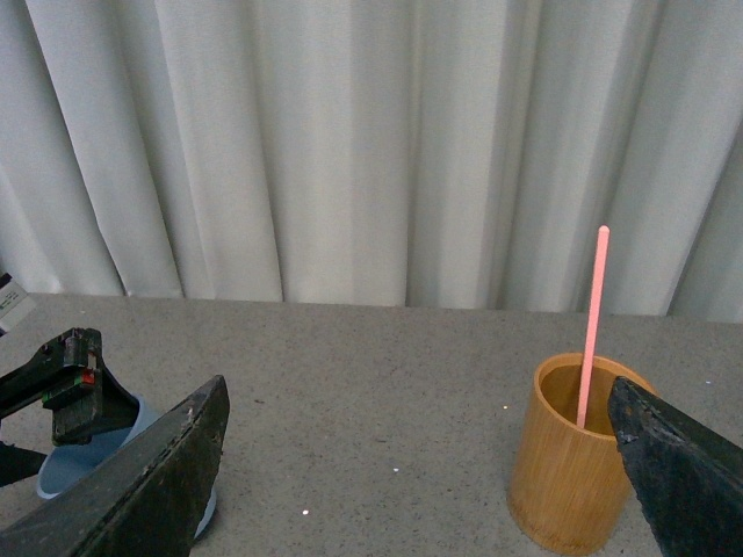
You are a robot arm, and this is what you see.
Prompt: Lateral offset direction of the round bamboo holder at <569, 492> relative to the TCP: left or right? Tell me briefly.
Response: Hmm, right.

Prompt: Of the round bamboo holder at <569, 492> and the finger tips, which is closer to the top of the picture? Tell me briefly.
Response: The finger tips are closer to the top edge than the round bamboo holder at <569, 492>.

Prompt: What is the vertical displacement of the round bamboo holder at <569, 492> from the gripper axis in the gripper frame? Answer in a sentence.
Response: The round bamboo holder at <569, 492> is 8.2 in down.

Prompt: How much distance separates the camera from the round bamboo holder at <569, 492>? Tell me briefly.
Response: Roughly 12.3 in from the viewpoint.

